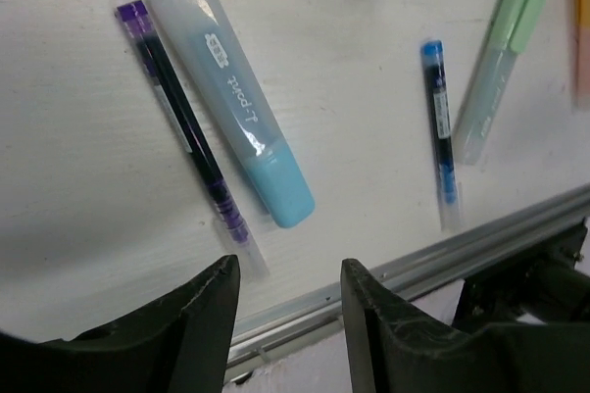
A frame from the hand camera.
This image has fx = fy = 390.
does the gripper need to shift right to line up with the purple pen at (x=185, y=132)
nope

How far is the light blue highlighter at (x=242, y=111) laterally from where the fingertips are (centimetres)?
left: 2.1 centimeters

gripper pushed 10 centimeters where it points... still short of the light blue highlighter at (x=242, y=111)?
nope

